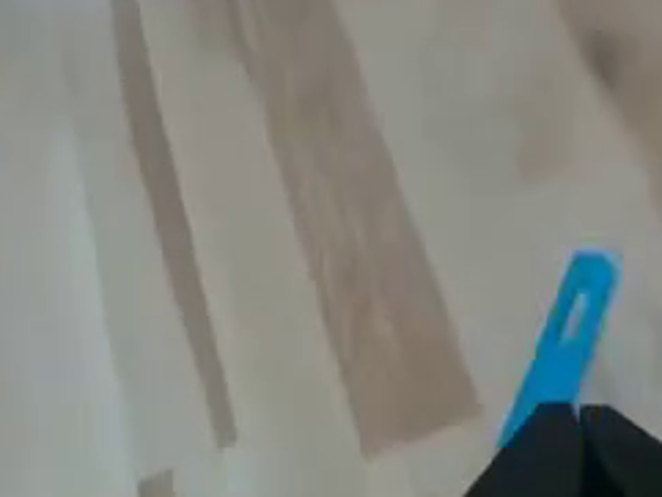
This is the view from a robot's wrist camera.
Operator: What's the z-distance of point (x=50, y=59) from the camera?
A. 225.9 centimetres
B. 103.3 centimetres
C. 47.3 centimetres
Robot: C. 47.3 centimetres
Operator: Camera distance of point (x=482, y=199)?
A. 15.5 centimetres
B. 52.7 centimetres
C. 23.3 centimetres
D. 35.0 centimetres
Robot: D. 35.0 centimetres
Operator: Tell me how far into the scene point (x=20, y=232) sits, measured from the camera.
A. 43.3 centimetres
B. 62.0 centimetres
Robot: A. 43.3 centimetres
